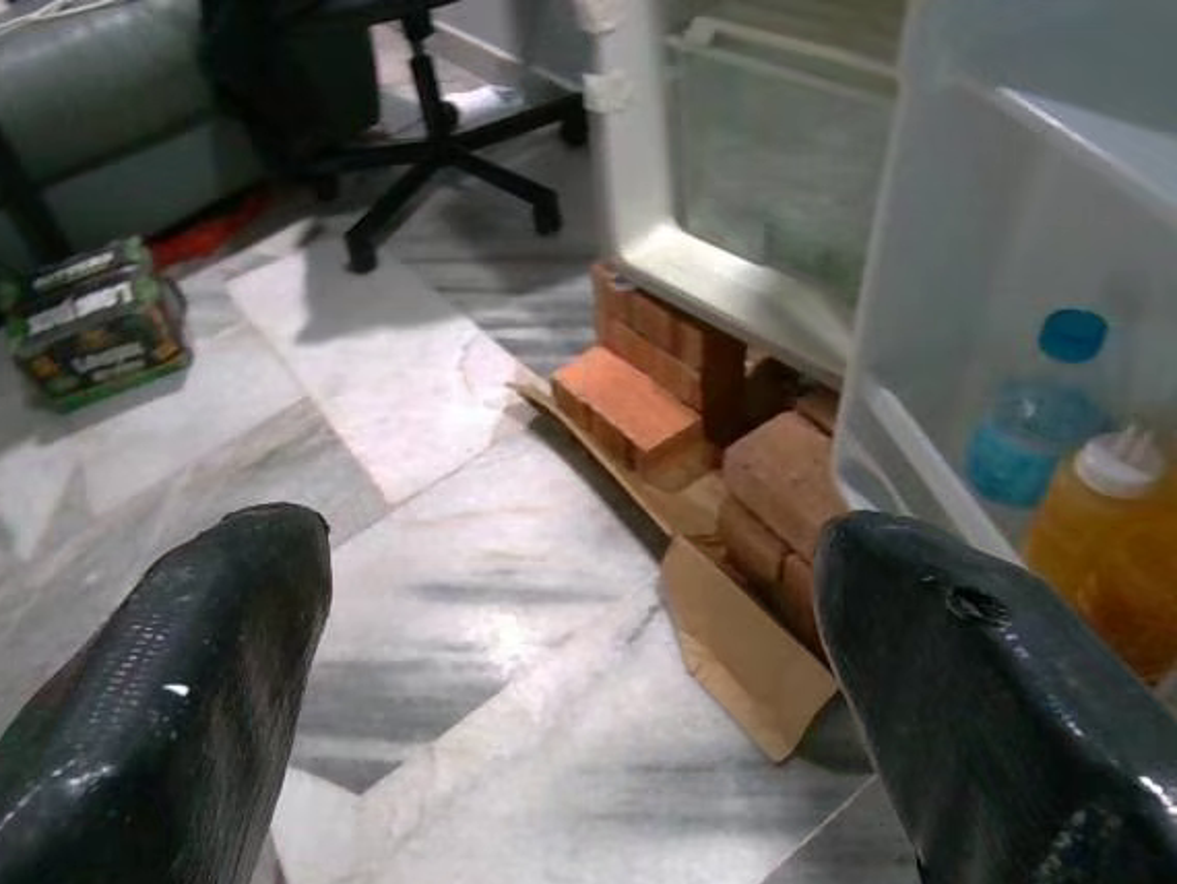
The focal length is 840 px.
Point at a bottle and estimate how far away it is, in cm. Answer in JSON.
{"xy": [1041, 418], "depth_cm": 47.1}
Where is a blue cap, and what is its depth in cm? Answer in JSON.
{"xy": [1074, 335], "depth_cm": 44.1}
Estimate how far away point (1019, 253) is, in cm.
46.6
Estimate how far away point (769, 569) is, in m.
0.874
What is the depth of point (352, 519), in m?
1.132
